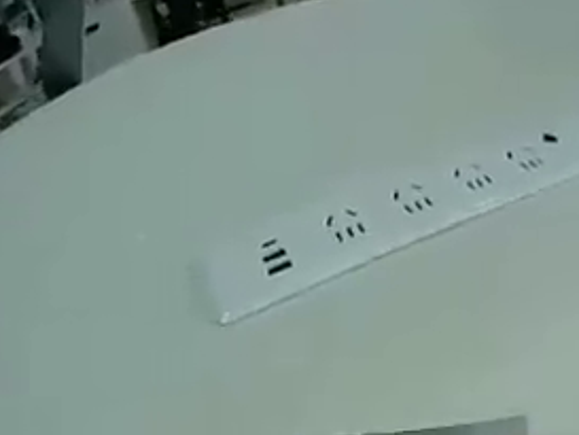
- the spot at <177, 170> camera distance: 0.343m
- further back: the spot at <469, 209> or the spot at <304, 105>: the spot at <304, 105>
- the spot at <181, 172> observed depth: 0.339m
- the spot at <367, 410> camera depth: 0.162m
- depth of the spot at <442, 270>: 0.205m
